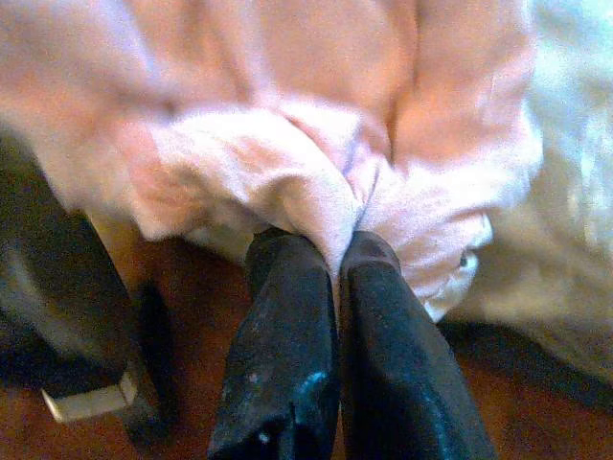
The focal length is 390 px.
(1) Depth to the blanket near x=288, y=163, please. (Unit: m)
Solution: The blanket near x=288, y=163 sits about 0.081 meters away.
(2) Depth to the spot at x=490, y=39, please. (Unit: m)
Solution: The spot at x=490, y=39 sits about 0.112 meters away.
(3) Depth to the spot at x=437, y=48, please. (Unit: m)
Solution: The spot at x=437, y=48 sits about 0.112 meters away.
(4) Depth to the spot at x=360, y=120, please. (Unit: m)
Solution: The spot at x=360, y=120 sits about 0.108 meters away.
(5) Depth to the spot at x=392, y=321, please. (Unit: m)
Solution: The spot at x=392, y=321 sits about 0.061 meters away.
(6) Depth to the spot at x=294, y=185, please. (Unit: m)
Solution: The spot at x=294, y=185 sits about 0.081 meters away.
